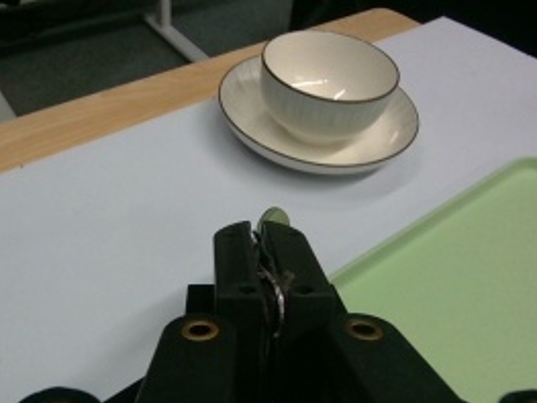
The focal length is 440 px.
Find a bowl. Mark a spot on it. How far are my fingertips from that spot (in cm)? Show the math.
Where the fingertips would meet: at (252, 275), depth ≈ 11.4 cm
Bowl: at (329, 76), depth ≈ 40.9 cm
Ahead = object depth - fingertip depth = 40.9 - 11.4 = 29.5 cm
Right of the fingertips ≈ 9.7 cm
Down from the fingertips ≈ -16.4 cm
Total distance = sqrt(ahead^2 + right^2 + down^2) = sqrt(29.5^2 + 9.7^2 + (-16.4)^2) = 35.1 cm
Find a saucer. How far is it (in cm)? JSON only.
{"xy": [399, 131], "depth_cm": 39.2}
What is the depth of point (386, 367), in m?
0.065
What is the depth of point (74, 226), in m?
0.330
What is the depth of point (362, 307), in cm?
29.6
